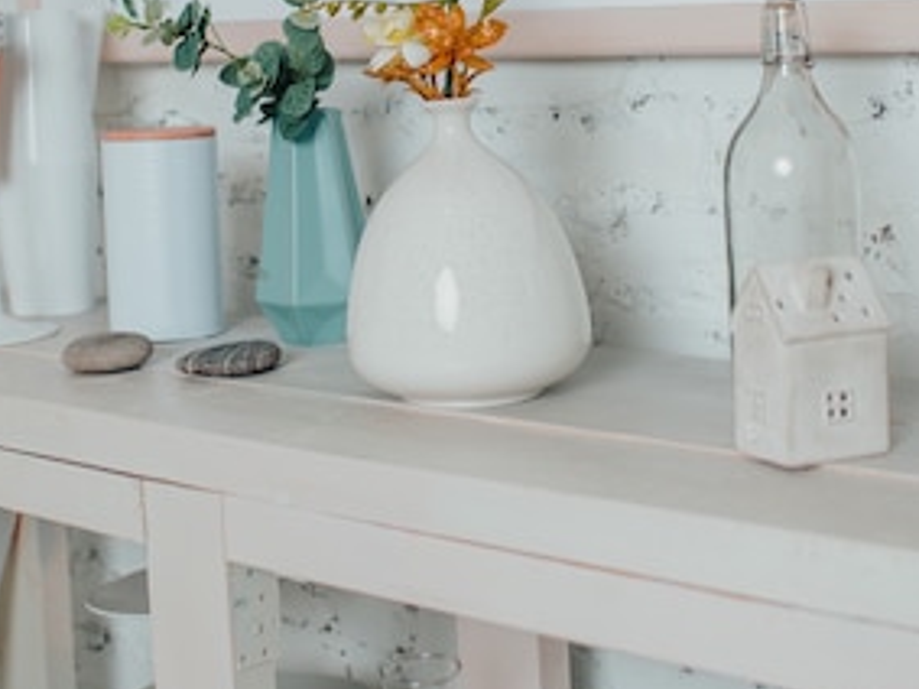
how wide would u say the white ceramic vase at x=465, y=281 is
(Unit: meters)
0.13
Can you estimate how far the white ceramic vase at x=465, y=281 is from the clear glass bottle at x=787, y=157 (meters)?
0.20
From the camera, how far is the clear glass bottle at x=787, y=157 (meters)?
1.63
